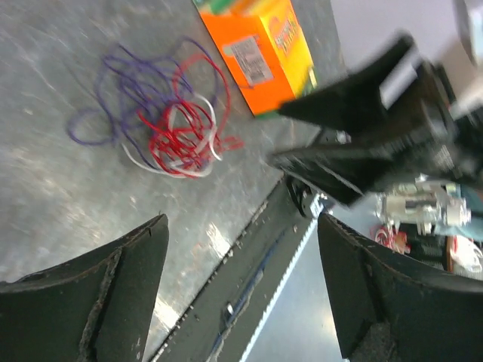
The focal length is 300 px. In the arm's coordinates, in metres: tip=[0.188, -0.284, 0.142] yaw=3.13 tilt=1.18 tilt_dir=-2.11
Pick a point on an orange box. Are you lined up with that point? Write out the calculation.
Orange box: at (257, 34)
Spot straight below the gripper: (112, 213)
Error right in the picture ~ 0.111 m
Error up in the picture ~ 0.173 m
Picture right, in the arm's axes = (cos(yaw), sin(yaw)) = (cos(3.13), sin(3.13)) = (-1.000, 0.012)
Picture up, in the arm's axes = (-sin(yaw), cos(yaw)) = (-0.012, -1.000)
Move = error right * picture right + error up * picture up = 0.111 * (-1.000, 0.012) + 0.173 * (-0.012, -1.000) = (-0.113, -0.172) m
Target = tip + move = (0.188, -0.284) + (-0.113, -0.172) = (0.075, -0.456) m
Distance to move = sqrt((-0.113)**2 + (-0.172)**2) = 0.206 m
Lined up (within 0.02 m)? 0.206 >= 0.02, so no
